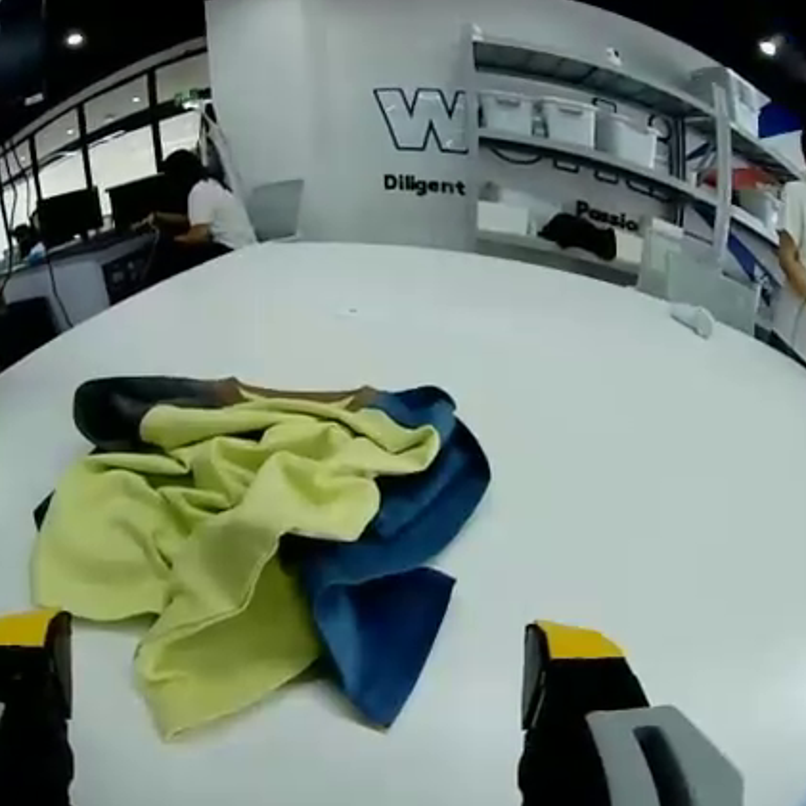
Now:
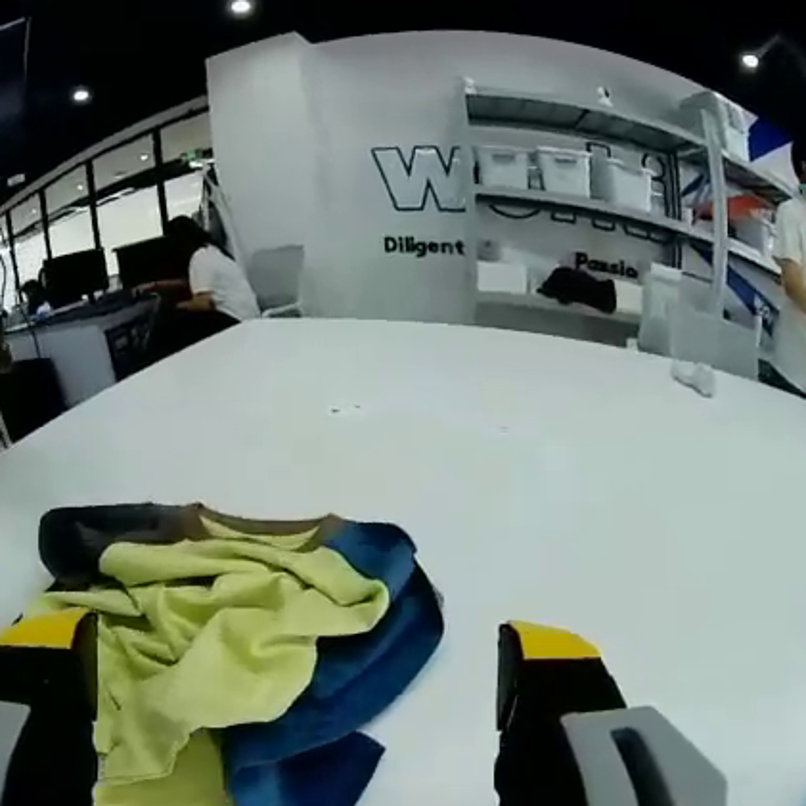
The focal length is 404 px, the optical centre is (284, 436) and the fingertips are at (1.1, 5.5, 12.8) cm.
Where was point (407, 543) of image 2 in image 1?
[447, 401]
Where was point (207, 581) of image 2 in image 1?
[255, 434]
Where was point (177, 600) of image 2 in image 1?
[229, 448]
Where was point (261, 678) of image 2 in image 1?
[329, 506]
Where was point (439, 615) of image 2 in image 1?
[485, 464]
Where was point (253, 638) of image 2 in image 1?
[315, 471]
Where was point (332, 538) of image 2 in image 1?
[371, 403]
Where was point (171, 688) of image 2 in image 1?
[239, 517]
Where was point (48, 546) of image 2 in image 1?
[85, 418]
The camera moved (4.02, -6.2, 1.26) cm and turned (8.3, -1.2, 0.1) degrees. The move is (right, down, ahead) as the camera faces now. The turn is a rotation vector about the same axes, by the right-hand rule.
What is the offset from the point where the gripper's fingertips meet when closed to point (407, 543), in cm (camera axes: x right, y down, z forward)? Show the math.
Match in image 1: (447, 401)
Lens distortion: too large to triangulate
Estimated depth ≈ 27.2 cm
Right of the camera ≈ 8.8 cm
Down from the camera ≈ 7.6 cm
Offset = (right, down, depth) − fingertips = (8.8, 7.6, 27.2) − (1.1, 5.5, 12.8) = (7.7, 2.1, 14.4) cm
Is that point where the fingertips would close? no
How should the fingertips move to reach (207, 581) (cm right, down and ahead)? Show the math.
Match in image 1: (255, 434)
Lens distortion: too large to triangulate
Estimated depth ≈ 27.1 cm
Right of the camera ≈ -5.5 cm
Down from the camera ≈ 10.3 cm
Offset = (right, down, depth) − fingertips = (-5.5, 10.3, 27.1) − (1.1, 5.5, 12.8) = (-6.6, 4.8, 14.3) cm
Is that point where the fingertips would close? no
